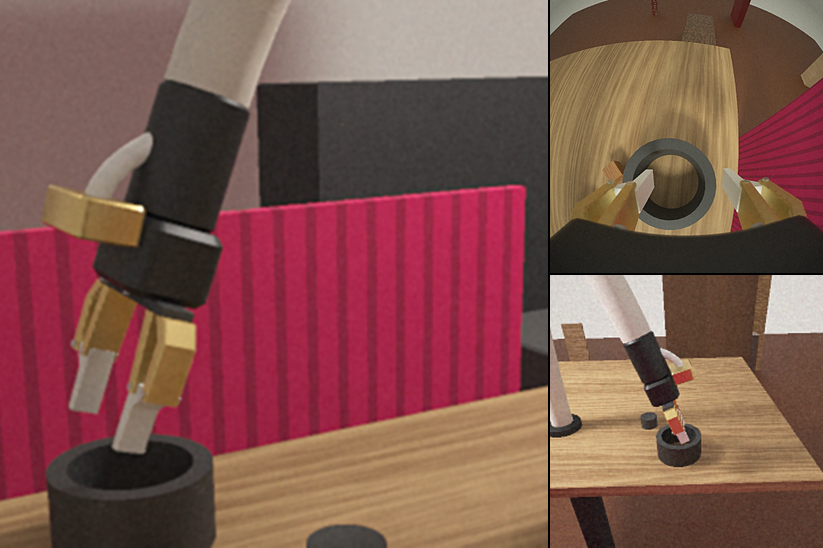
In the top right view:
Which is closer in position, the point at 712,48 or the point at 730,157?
the point at 730,157

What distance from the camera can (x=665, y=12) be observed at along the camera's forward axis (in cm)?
157.1

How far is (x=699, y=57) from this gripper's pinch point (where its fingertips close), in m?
0.23

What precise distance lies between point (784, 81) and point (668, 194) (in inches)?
72.53

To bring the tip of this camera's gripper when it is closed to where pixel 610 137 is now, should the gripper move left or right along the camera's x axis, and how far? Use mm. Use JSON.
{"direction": "left", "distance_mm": 120}

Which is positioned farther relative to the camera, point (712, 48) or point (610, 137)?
point (712, 48)

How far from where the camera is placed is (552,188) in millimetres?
148

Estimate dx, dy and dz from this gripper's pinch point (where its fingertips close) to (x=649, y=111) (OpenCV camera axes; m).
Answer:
(-0.059, -0.076, 0.086)

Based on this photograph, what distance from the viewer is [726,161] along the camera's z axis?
0.18 metres

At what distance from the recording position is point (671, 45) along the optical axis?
24.5 centimetres

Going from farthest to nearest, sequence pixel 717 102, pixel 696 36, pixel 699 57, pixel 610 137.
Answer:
pixel 696 36 > pixel 699 57 > pixel 717 102 > pixel 610 137

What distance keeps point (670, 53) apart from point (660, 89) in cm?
9.6

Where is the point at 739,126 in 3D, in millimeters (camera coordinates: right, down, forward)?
(440, -83, 1050)

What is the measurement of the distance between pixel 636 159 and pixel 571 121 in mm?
184

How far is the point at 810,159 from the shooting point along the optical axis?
29.7 cm

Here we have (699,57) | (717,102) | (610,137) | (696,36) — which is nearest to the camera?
(610,137)

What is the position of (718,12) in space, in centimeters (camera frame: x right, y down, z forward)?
(62.3, -235.2, 168.3)

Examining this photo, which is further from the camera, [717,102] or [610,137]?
[717,102]

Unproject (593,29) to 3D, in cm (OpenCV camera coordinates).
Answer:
(-170.5, -198.6, 144.1)

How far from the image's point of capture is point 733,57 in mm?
1282

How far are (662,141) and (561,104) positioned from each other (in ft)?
0.87

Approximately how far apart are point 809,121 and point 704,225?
46.0 centimetres

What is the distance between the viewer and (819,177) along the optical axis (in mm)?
243

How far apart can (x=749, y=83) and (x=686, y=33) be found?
0.80 meters

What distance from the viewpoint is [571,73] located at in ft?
0.71

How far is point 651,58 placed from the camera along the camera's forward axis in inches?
9.07
